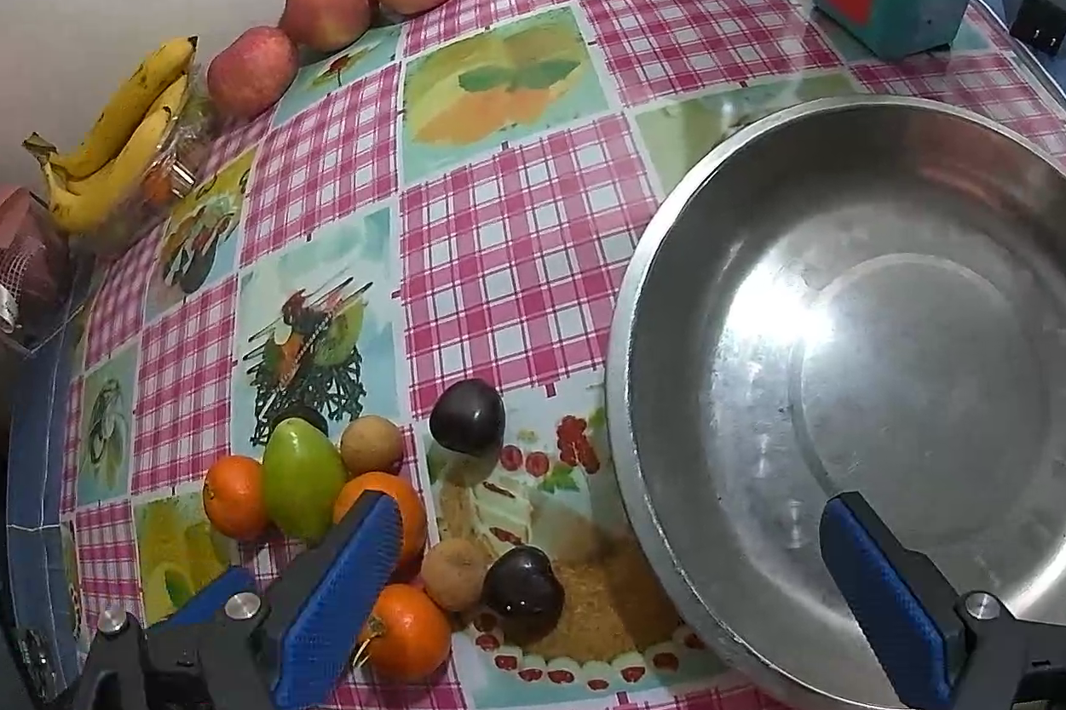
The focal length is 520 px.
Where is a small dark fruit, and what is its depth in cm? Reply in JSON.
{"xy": [464, 419], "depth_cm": 18.1}
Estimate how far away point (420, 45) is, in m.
0.30
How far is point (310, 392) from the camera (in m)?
0.23
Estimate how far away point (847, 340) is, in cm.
18.5
